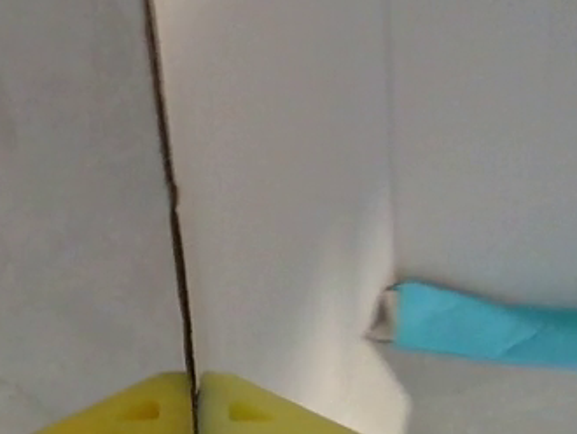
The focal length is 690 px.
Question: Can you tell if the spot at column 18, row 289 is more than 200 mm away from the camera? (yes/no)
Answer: Yes

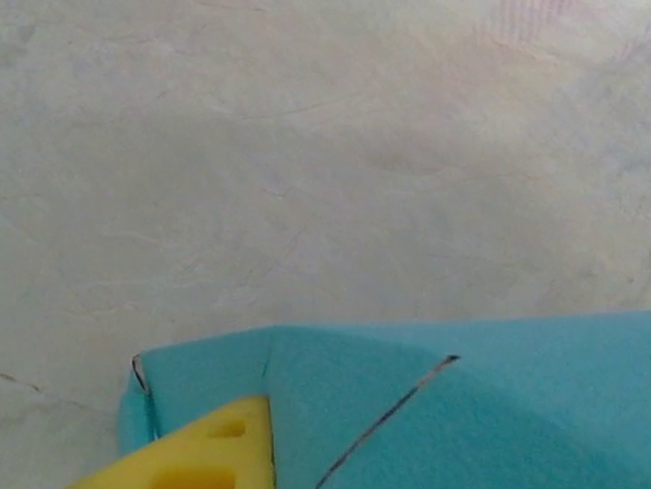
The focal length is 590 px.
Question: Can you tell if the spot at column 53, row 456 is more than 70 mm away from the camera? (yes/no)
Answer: Yes

